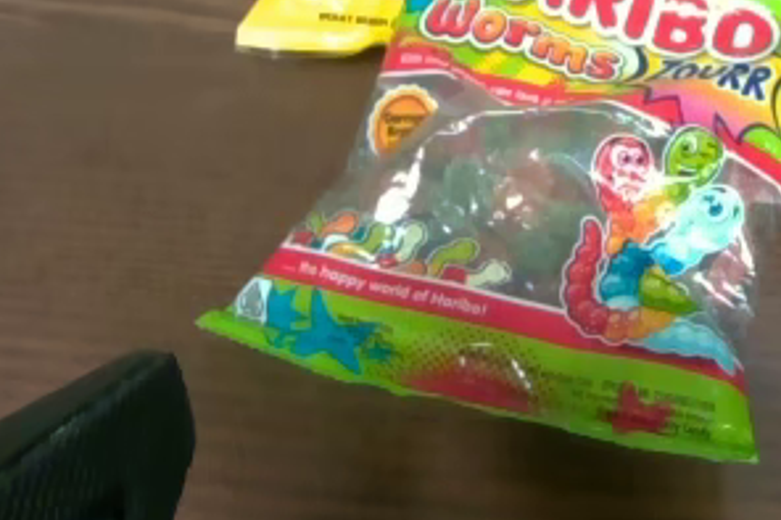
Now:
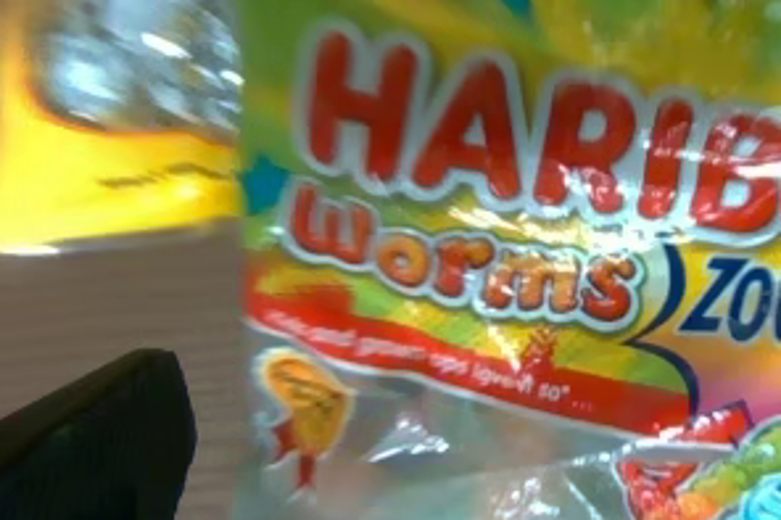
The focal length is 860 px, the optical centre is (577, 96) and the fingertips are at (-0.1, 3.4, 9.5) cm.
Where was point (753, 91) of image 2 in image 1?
out of view
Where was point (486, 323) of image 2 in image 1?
[530, 64]
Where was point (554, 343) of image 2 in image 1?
[566, 83]
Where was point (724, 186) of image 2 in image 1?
[672, 23]
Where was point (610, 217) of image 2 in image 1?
[608, 31]
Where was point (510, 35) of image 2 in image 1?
out of view
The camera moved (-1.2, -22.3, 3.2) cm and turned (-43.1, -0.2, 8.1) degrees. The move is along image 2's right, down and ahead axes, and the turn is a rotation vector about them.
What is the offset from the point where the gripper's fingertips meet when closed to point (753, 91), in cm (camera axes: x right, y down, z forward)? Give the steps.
Same point in image 1: out of view, so can't triangulate
Estimated depth ≈ 14.3 cm
Right of the camera = (x − centre x) × depth ÷ focal length = (753 − 577) × 14.3 ÷ 860 = 2.9 cm
Down from the camera = (y − centre y) × depth ÷ focal length = (91 − 96) × 14.3 ÷ 860 = -0.1 cm
From the fingertips = (right, down, depth) − fingertips = (2.9, -0.1, 14.3) − (-0.1, 3.4, 9.5) = (3.0, -3.5, 4.8) cm
Is that point where the fingertips would close? no
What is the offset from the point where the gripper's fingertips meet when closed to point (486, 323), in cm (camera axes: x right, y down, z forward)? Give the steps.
Same point in image 1: (530, 64)
Lens distortion: small
Corrected for the turn = (530, 64) rotated by (43.1, 0.2, -8.1) degrees = (448, -755)
Disparity in y = -755 − 323 = -1078 px
Pixels from centre = -755 − 96 = -851 px
Depth = (focal length × move down − pixels from centre × move ahead) ÷ disparity = (860 × (-22.3) − (-851) × 3.2) ÷ (-1078) = (-19178 − (-2723.2)) ÷ (-1078) = -16454.8 ÷ (-1078) = 15.3 cm
Right of the camera = (x − centre x) × depth ÷ focal length = (486 − 577) × 15.3 ÷ 860 = -1.6 cm
Down from the camera = (y − centre y) × depth ÷ focal length = (323 − 96) × 15.3 ÷ 860 = 4.0 cm
From the fingertips = (right, down, depth) − fingertips = (-1.6, 4.0, 15.3) − (-0.1, 3.4, 9.5) = (-1.5, 0.6, 5.8) cm
Is that point where the fingertips would close? no
